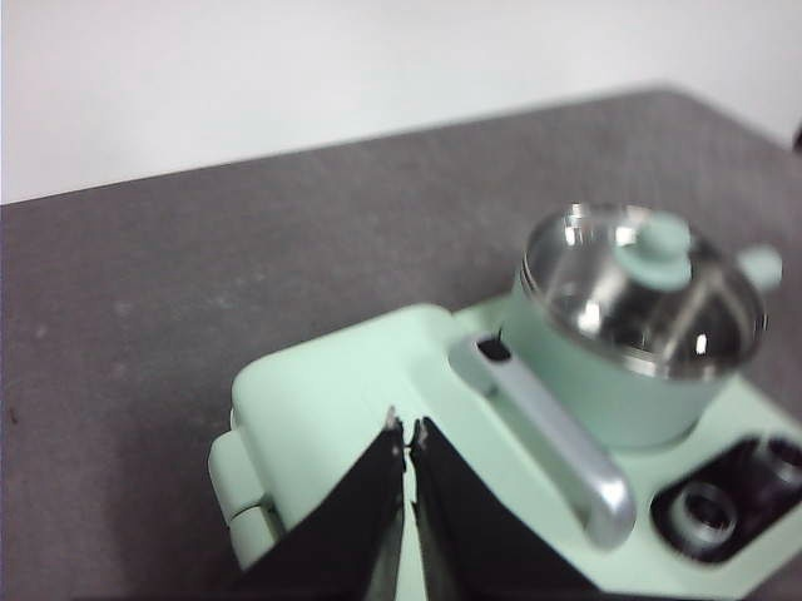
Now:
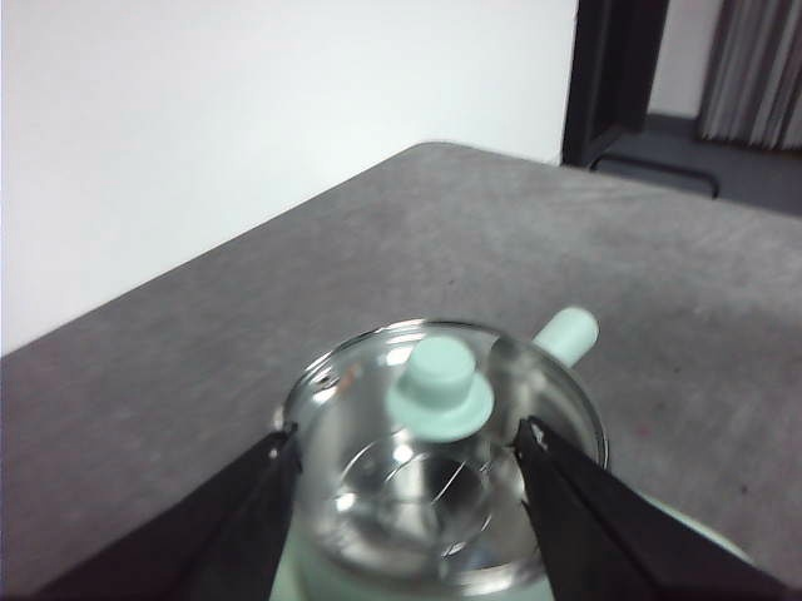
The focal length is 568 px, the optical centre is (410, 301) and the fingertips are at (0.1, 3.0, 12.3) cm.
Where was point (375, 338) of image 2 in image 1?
[613, 212]
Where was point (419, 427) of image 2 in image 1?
[633, 272]
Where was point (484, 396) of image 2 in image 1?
[685, 270]
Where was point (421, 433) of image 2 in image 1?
[633, 276]
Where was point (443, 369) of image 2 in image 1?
[668, 238]
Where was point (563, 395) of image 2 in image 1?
[739, 299]
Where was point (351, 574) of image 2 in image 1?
[567, 332]
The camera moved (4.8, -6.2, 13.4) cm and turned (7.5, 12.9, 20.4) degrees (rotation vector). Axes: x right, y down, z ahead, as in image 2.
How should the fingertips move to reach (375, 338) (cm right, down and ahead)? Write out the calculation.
Same point in image 1: (613, 212)
Lens distortion: small
Corrected for the turn = (613, 212) rotated by (-7.5, -12.9, -20.4) degrees = (450, 249)
Parallax in y = 249 − 338 = -89 px
Pixels from centre = 249 − 301 = -52 px
Depth = (focal length × move down − pixels from centre × move ahead) / parallax = (568 × (-6.2) − (-52) × 13.4) / (-89) = (-3521.6 − (-696.8)) / (-89) = -2824.8 / (-89) = 31.7 cm
Right of the camera = (x − centre x) × depth / focal length = (375 − 410) × 31.7 / 568 = -2.0 cm
Down from the camera = (y − centre y) × depth / focal length = (338 − 301) × 31.7 / 568 = 2.1 cm
From the fingertips = (right, down, depth) − fingertips = (-2.0, 2.1, 31.7) − (0.1, 3.0, 12.3) = (-2.1, -0.9, 19.4) cm
Would the fingertips close on that exact spot? no
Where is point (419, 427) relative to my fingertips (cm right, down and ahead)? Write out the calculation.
Same point in image 1: (633, 272)
Lens distortion: small
Corrected for the turn = (633, 272) rotated by (-7.5, -12.9, -20.4) degrees = (487, 295)
Parallax in y = 295 − 427 = -132 px
Pixels from centre = 295 − 301 = -6 px
Depth = (focal length × move down − pixels from centre × move ahead) / parallax = (568 × (-6.2) − (-6) × 13.4) / (-132) = (-3521.6 − (-80.4)) / (-132) = -3441.2 / (-132) = 26.1 cm
Right of the camera = (x − centre x) × depth / focal length = (419 − 410) × 26.1 / 568 = 0.4 cm
Down from the camera = (y − centre y) × depth / focal length = (427 − 301) × 26.1 / 568 = 5.8 cm
From the fingertips = (right, down, depth) − fingertips = (0.4, 5.8, 26.1) − (0.1, 3.0, 12.3) = (0.3, 2.8, 13.8) cm
Would the fingertips close on that exact spot? no
